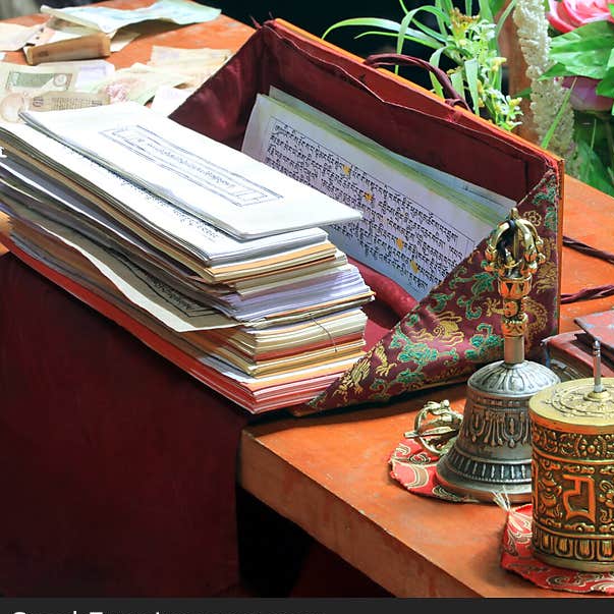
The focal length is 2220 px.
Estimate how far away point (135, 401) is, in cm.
156.7
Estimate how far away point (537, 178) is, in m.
1.479
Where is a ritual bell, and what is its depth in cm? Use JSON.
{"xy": [501, 382], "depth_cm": 137.0}
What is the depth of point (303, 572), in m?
1.676
